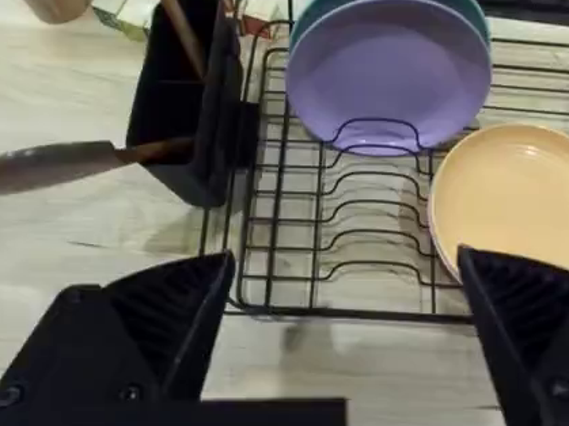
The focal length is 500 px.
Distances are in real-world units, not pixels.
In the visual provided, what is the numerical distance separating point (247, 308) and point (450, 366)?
0.187 m

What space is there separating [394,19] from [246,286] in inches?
10.38

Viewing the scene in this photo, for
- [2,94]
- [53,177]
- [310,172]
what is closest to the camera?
[53,177]

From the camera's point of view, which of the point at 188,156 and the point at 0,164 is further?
the point at 188,156

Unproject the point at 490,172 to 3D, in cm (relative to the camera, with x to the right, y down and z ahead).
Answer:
(19.4, -3.8, 44.9)

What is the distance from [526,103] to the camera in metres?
0.510

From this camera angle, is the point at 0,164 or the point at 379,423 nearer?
the point at 0,164

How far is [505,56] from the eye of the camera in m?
0.529

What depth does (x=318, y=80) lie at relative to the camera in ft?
1.461

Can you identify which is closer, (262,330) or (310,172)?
(262,330)

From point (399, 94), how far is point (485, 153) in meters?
0.098

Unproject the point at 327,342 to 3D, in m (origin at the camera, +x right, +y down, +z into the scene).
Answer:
(0.039, 0.116, 0.443)

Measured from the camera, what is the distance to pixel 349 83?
0.444 m

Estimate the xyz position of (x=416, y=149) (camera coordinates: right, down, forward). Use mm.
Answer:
(131, -63, 483)

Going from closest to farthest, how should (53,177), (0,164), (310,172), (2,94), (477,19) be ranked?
(0,164) < (53,177) < (477,19) < (310,172) < (2,94)

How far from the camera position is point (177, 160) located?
1.336 ft

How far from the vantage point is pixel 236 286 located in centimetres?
45.7

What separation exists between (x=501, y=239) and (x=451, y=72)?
0.516 feet

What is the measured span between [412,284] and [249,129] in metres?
0.212

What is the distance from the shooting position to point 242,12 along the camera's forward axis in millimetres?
527

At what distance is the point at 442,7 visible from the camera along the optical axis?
35.3cm

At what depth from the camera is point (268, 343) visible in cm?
44.6

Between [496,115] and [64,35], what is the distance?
469 millimetres
